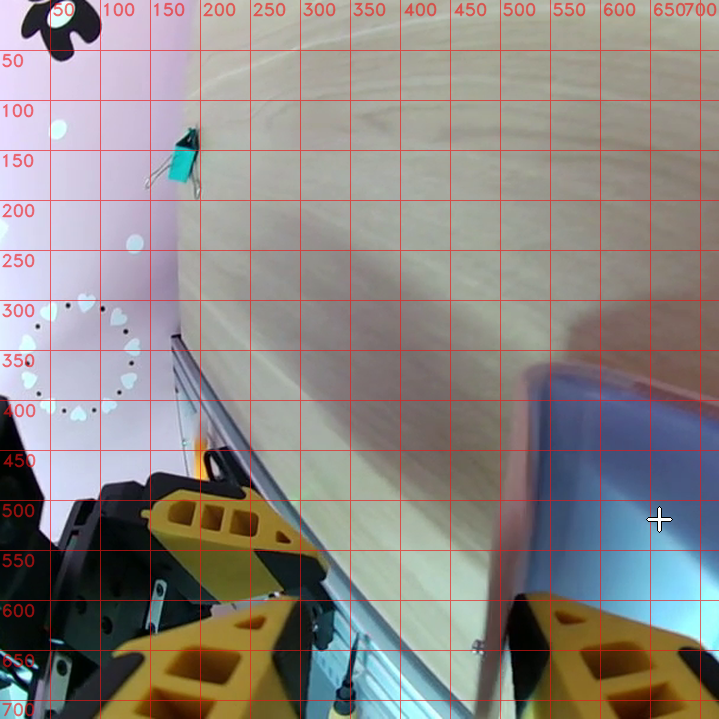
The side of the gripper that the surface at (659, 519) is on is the right.
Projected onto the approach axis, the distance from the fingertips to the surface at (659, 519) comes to 0.02 metres.
